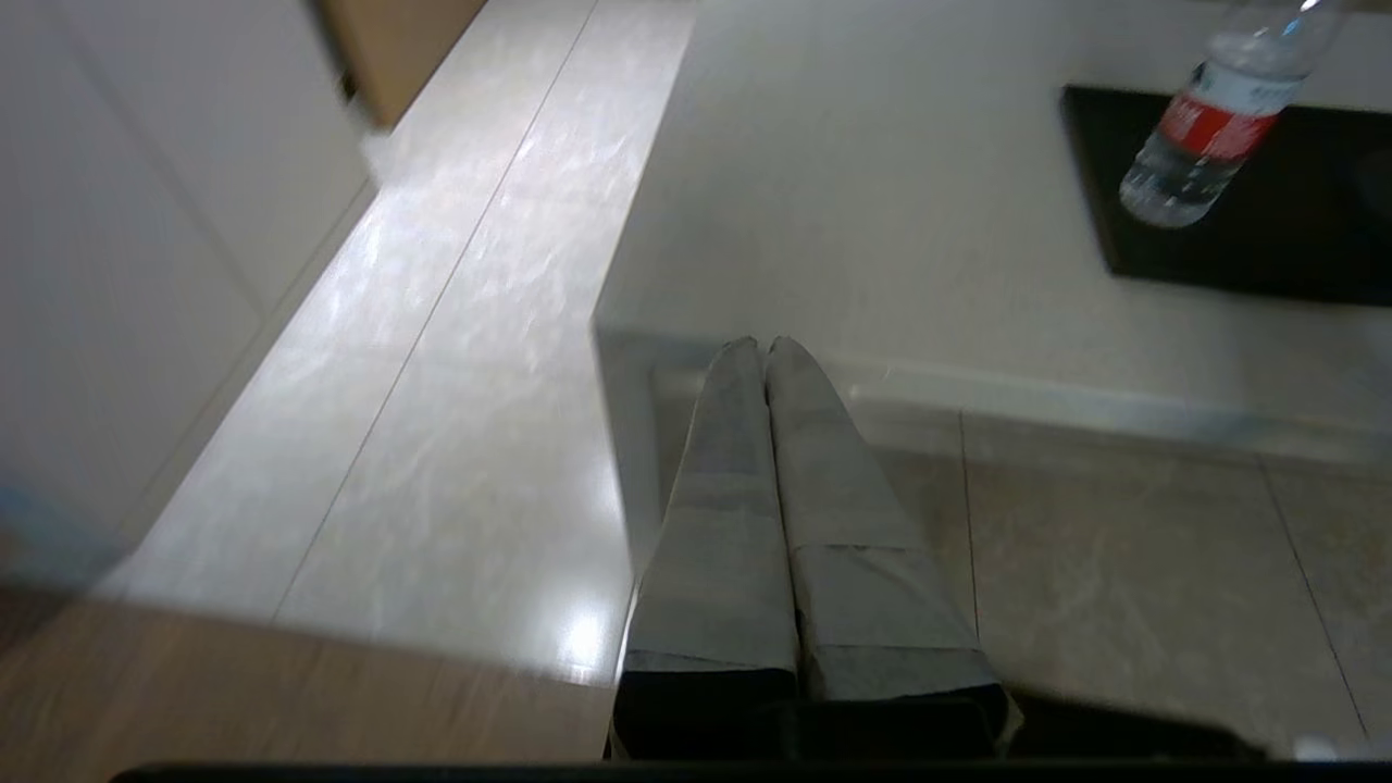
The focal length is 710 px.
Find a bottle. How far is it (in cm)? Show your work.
Location: (1274, 36)
Edges: (1191, 76), (1268, 129)
Apparent span = √((1268 − 1191)² + (129 − 76)²) = 93 px
Real span ≈ 6.4 cm
Distance = focal length × real span ÷ apparent span = 710 × 6.4 ÷ 93 = 48.9 cm
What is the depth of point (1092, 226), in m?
0.560
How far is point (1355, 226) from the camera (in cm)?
55.8
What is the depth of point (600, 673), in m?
1.165
